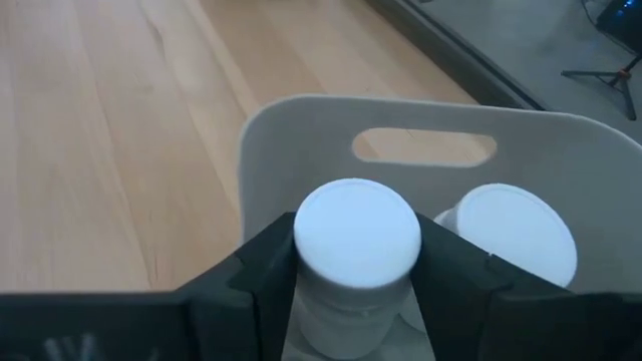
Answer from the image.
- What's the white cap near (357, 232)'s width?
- Something like 3.6 centimeters.
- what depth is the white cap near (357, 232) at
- 9.6 centimeters or so.
